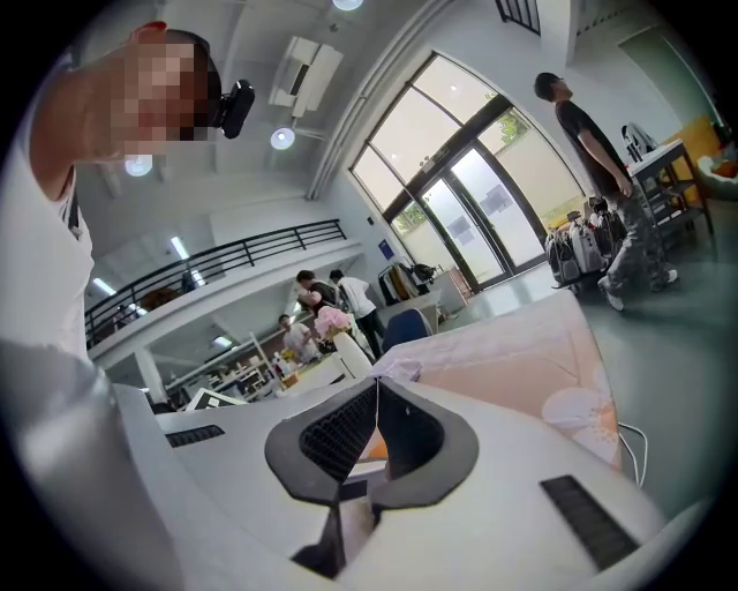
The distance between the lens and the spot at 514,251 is 245 centimetres.
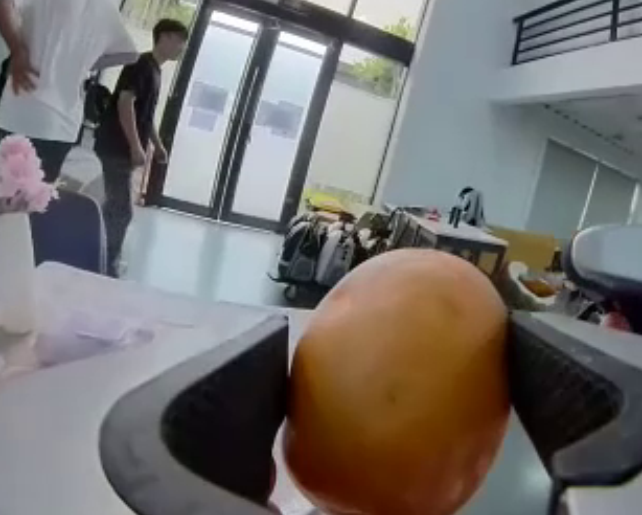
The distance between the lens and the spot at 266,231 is 370 centimetres.
